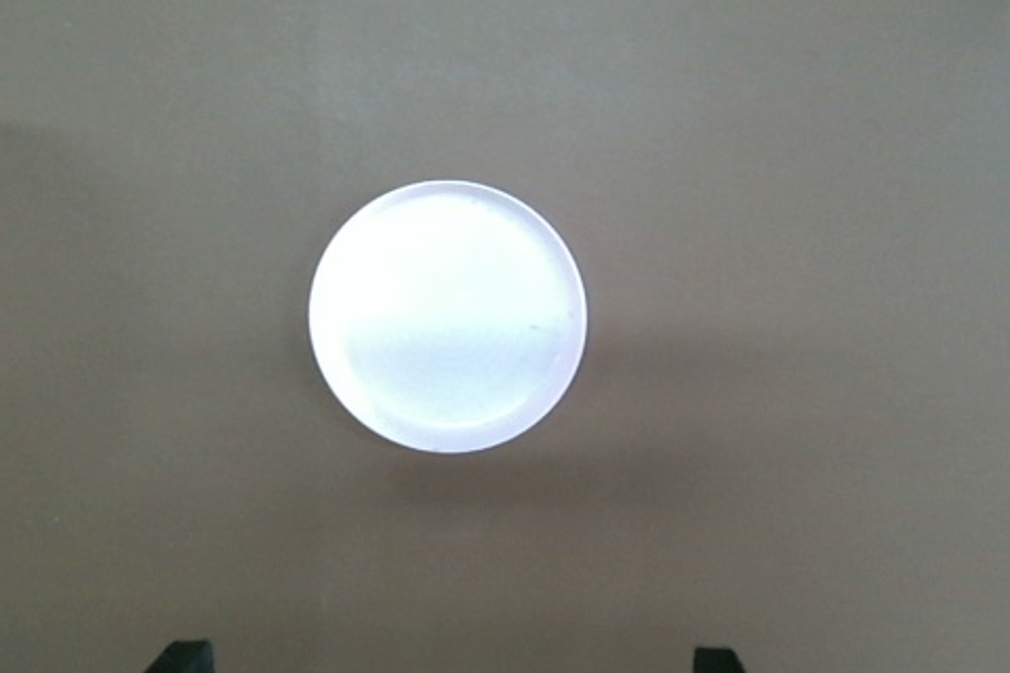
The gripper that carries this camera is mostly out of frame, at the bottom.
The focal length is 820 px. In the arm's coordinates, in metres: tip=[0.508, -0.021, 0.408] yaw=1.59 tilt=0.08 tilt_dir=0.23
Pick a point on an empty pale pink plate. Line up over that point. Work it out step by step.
Empty pale pink plate: pixel (447, 314)
Where the gripper would land: (482, 341)
Gap right in the picture ≈ -0.024 m
Gap up in the picture ≈ 0.018 m
Picture right, in the arm's axes = (cos(yaw), sin(yaw)) = (cos(1.59), sin(1.59)) = (-0.019, 1.000)
Picture up, in the arm's axes = (-sin(yaw), cos(yaw)) = (-1.000, -0.019)
Move = gap right × picture right + gap up × picture up = -0.024 × (-0.019, 1.000) + 0.018 × (-1.000, -0.019) = (-0.018, -0.024) m
New position = tip + move = (0.508, -0.021) + (-0.018, -0.024) = (0.490, -0.045) m
Distance to move = √((-0.018)² + (-0.024)²) = 0.030 m
Lined up already (within 0.02 m)? 0.030 ≥ 0.02, so no
